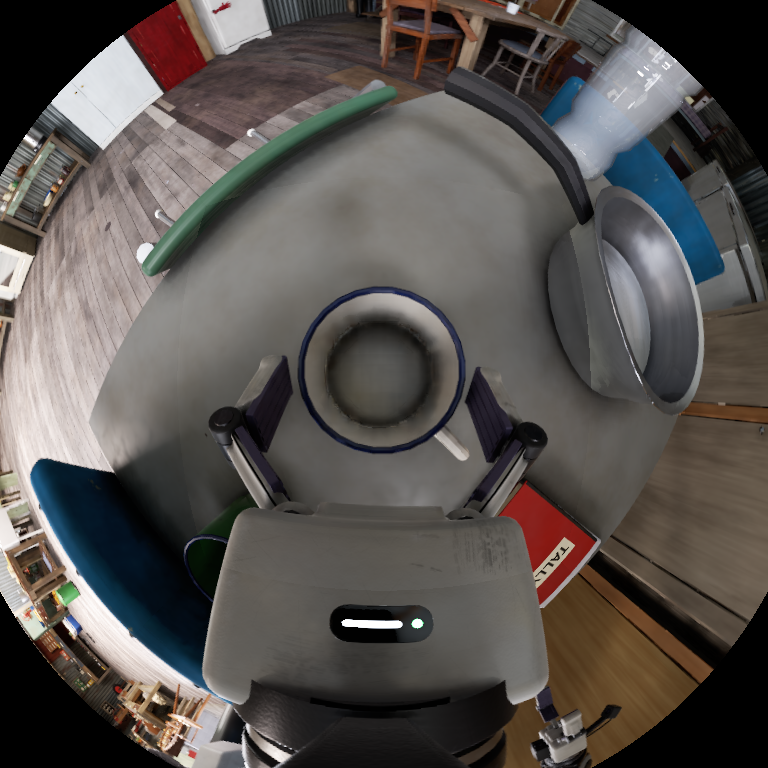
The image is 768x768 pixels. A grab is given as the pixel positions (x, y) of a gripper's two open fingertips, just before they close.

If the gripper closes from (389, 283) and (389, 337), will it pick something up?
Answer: Yes

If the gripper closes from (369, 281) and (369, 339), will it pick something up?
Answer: Yes

